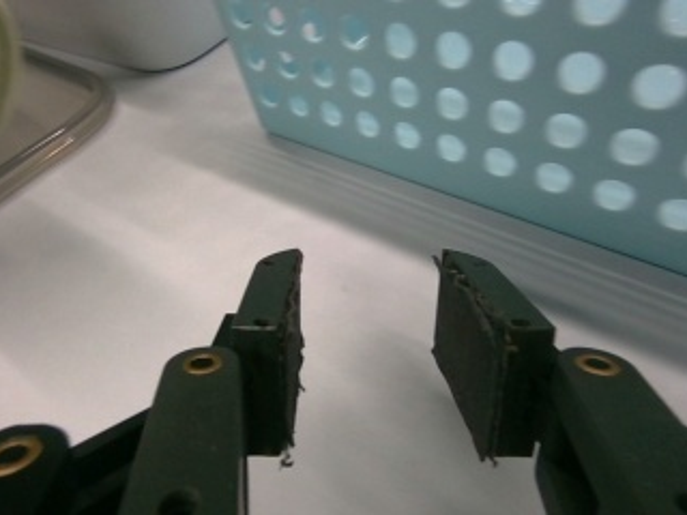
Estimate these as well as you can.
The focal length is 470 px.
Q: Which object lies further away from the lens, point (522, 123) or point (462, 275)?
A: Point (522, 123)
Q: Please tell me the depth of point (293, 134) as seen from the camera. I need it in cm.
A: Approx. 18.4 cm
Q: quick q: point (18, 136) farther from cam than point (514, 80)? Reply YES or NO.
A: YES
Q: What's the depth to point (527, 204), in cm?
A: Approx. 13.9 cm
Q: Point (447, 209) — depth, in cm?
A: Approx. 15.5 cm
